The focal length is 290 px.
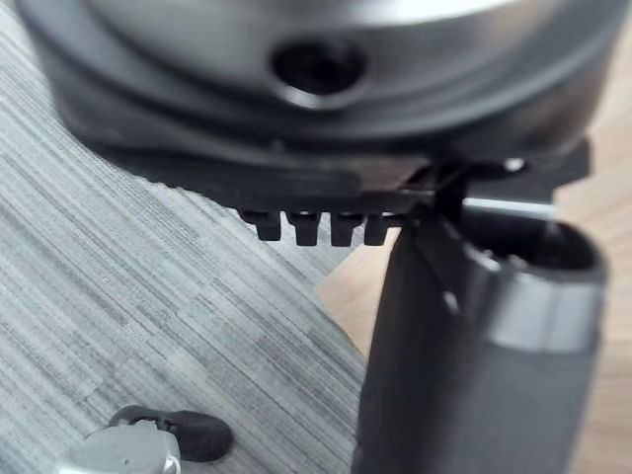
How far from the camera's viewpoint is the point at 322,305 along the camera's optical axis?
688 mm

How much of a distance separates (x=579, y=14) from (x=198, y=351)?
2.136 ft

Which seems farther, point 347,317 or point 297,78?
point 347,317

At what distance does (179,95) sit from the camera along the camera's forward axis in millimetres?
44

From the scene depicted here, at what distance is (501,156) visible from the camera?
0.05m

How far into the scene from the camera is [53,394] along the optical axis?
491mm

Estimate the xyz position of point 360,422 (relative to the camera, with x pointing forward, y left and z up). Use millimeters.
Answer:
(78, -9, -45)

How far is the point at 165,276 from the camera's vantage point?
1.954ft

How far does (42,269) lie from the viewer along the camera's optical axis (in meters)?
0.53

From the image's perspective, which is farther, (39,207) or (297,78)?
(39,207)

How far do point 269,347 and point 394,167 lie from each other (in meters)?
0.62

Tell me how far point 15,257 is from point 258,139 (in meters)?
0.73

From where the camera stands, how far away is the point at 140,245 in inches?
23.50

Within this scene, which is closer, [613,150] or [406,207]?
[406,207]

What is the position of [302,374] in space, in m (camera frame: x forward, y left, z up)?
(0.631, 0.055, -0.258)

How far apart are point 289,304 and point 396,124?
2.099ft

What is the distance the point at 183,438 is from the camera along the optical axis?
0.47 meters

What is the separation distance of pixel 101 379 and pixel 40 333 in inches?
5.14

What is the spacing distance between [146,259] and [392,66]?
668 mm

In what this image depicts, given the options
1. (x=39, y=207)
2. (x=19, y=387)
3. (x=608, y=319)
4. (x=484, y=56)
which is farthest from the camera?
(x=39, y=207)

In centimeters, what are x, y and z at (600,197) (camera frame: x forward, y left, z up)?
(18.7, -17.4, 3.6)

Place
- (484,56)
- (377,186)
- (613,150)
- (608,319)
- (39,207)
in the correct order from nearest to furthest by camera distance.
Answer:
(484,56)
(377,186)
(613,150)
(608,319)
(39,207)

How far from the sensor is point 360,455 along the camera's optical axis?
0.07 m
